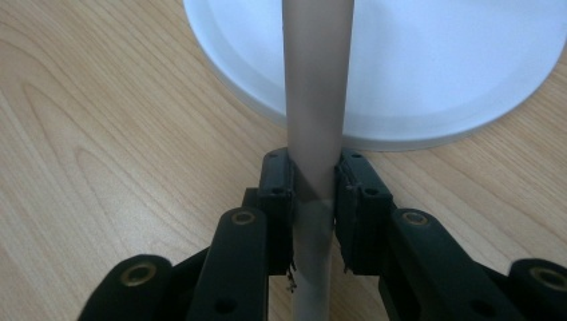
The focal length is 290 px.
Query: How far into the scene is the grey strip at (x=317, y=100), counting from the camera? Roughly is fine.
Result: 8 cm.
Query: Please tell me the depth of the spot at (x=558, y=98) as seen from the camera. Roughly is fine.
Result: 15 cm.
Query: Which of the spot at (x=110, y=163) and the spot at (x=285, y=268) is at the front, depth-wise?
Result: The spot at (x=285, y=268).
